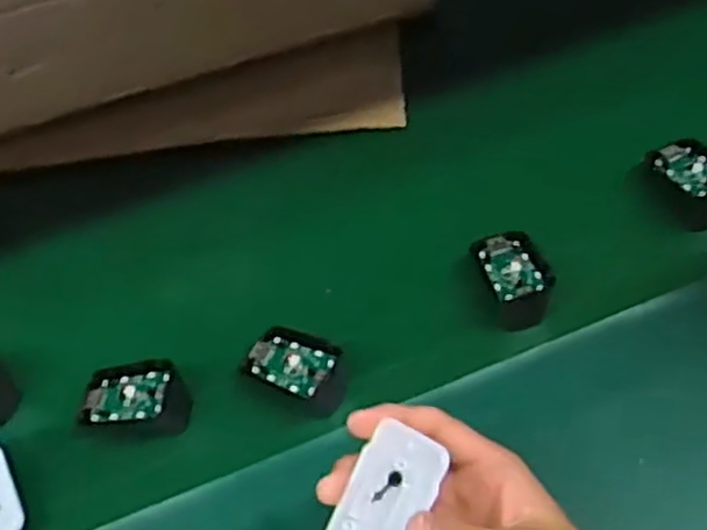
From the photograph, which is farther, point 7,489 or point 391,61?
point 391,61

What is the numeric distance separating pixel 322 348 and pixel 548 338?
0.490ft

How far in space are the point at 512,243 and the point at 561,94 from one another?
0.164 meters

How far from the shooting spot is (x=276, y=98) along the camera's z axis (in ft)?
2.334

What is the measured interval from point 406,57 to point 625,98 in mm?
187

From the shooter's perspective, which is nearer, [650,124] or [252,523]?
[252,523]

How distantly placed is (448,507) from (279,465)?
0.136 meters

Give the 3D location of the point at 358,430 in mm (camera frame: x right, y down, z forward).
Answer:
(2, 76, 378)

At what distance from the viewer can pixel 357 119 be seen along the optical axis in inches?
27.00

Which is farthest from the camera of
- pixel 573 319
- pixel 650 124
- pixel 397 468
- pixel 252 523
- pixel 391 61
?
pixel 391 61

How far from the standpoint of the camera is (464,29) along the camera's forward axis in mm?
725

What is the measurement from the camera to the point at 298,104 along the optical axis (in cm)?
70.5

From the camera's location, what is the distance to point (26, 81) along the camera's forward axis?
0.745m

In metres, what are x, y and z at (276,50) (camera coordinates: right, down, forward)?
(-0.067, -0.187, 0.737)

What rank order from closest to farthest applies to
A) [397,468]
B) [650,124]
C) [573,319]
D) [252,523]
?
[397,468]
[252,523]
[573,319]
[650,124]

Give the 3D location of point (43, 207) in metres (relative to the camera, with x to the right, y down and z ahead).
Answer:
(-0.251, -0.046, 0.693)

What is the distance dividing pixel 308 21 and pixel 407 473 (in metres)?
0.497

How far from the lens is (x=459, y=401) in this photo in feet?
1.737

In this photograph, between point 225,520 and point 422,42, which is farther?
point 422,42

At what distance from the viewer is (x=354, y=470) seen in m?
0.374

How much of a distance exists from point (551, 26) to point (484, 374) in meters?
0.344

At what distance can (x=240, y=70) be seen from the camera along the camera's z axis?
2.404ft

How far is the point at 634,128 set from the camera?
62.9 cm
